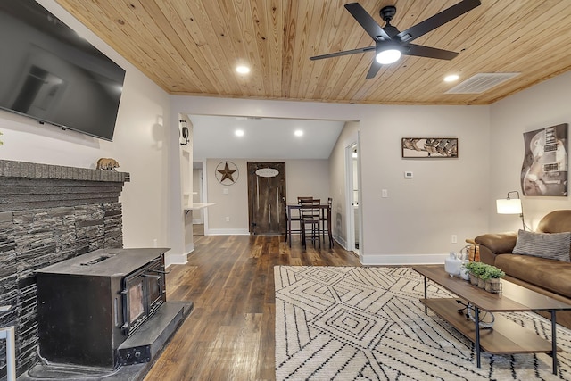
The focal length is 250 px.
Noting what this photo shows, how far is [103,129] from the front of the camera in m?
2.17

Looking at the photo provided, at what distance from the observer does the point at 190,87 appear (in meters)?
3.48

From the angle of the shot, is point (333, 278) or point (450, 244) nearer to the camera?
point (333, 278)

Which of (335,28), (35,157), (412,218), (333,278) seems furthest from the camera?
(412,218)

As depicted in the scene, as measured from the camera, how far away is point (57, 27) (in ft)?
5.43

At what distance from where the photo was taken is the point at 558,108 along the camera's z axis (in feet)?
9.45

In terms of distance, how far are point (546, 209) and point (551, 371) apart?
2312 millimetres

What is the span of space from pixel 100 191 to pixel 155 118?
61.5 inches

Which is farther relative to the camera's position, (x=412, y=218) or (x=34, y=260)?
(x=412, y=218)

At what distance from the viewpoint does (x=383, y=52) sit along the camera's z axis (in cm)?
186

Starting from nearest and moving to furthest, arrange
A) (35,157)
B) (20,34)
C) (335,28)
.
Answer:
(20,34), (35,157), (335,28)

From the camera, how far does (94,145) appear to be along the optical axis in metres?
2.22

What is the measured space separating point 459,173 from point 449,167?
195 millimetres

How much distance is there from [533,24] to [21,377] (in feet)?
14.1

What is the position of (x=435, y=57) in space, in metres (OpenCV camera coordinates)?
(1.21, -1.07, 2.03)

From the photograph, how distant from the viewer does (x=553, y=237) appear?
8.09 ft

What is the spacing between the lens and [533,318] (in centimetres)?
220

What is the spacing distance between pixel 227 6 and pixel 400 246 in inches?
149

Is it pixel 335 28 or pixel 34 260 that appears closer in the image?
pixel 34 260

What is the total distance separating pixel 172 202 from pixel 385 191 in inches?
128

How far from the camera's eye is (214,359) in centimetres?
173

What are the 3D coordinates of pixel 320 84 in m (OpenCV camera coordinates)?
(0.46, -1.38, 3.28)

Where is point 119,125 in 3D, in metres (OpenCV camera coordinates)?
(-1.69, -0.66, 2.56)
